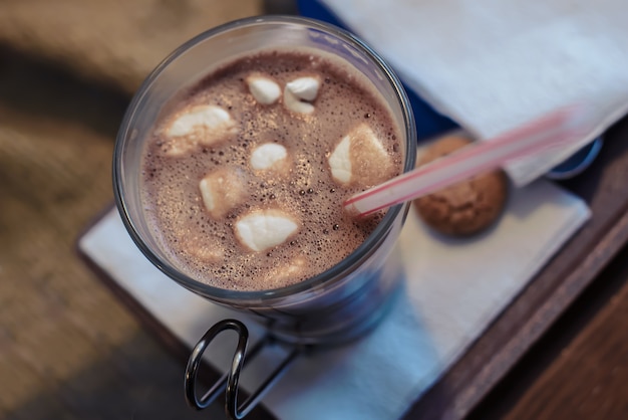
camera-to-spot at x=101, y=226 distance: 349 mm.
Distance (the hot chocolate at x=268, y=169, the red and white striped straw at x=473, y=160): 80 mm.
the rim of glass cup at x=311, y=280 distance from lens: 251 mm.
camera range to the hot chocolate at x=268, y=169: 282 mm.
